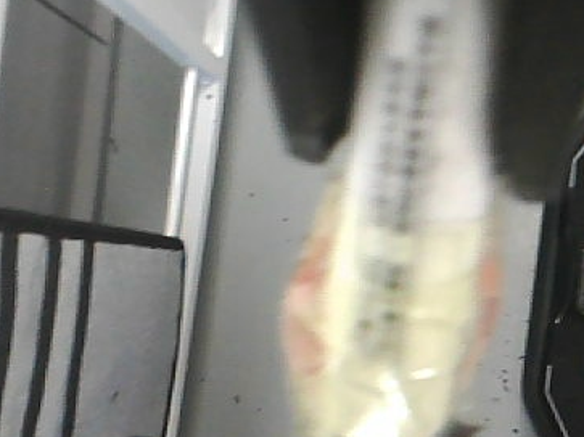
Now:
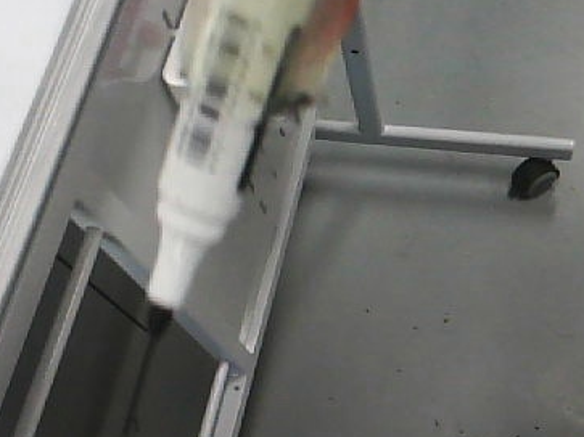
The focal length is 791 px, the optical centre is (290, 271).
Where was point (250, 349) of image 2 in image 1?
[218, 52]
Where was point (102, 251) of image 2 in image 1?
out of view
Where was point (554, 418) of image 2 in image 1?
hidden
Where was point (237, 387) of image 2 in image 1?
[209, 96]
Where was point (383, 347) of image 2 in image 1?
hidden
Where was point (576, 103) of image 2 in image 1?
out of view
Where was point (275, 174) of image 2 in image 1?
out of view
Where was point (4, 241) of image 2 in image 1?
out of view
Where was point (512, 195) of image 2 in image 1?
out of view
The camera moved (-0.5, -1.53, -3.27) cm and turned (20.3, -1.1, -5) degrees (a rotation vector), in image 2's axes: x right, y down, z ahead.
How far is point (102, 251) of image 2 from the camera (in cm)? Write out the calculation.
Match in image 1: out of view, so can't triangulate
Estimated depth ~ 46.0 cm
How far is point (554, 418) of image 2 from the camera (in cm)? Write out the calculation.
Match in image 1: hidden, so can't triangulate
Estimated depth ~ 101.7 cm
